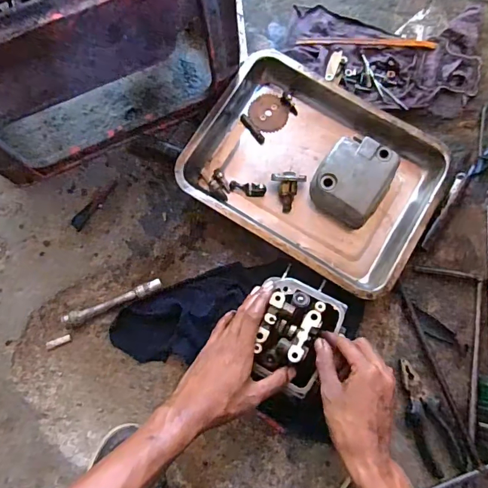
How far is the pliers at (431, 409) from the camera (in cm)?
58.4
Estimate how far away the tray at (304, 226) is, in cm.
63.9
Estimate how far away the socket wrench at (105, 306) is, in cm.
62.0
